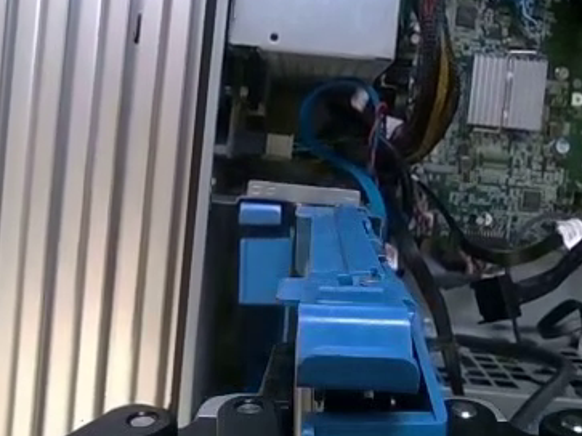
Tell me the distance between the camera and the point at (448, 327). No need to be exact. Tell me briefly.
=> Approximately 30 cm.
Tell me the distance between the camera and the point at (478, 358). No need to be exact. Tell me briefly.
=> Approximately 36 cm.
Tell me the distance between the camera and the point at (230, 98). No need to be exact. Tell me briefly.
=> Approximately 26 cm.
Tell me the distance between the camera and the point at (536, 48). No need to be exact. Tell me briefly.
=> Approximately 37 cm.
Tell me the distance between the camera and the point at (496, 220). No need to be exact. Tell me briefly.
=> Approximately 38 cm.
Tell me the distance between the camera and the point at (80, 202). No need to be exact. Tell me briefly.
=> Approximately 41 cm.
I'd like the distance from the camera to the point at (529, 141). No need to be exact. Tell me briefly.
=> 38 cm from the camera.
